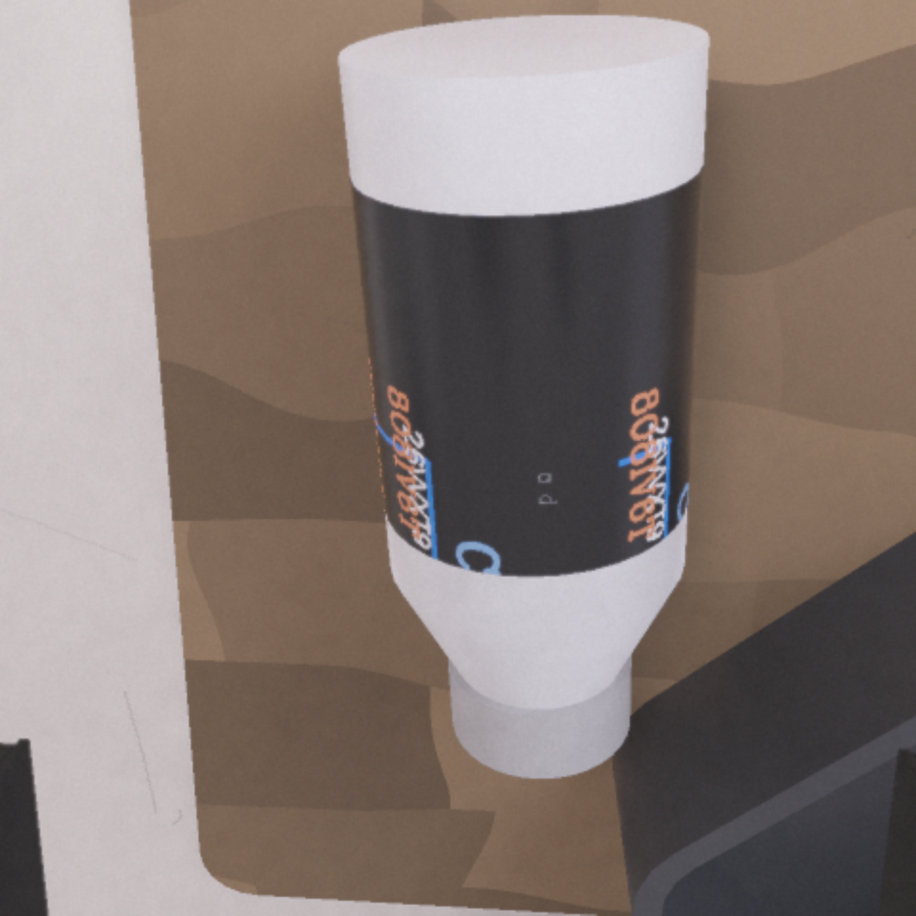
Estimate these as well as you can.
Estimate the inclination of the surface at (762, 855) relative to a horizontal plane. 0°.
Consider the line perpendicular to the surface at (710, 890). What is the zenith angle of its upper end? 90°.
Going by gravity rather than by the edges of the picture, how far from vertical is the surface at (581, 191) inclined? 77°.
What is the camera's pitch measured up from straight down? 29°.
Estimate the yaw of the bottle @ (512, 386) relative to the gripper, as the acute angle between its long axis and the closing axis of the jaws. 86°.
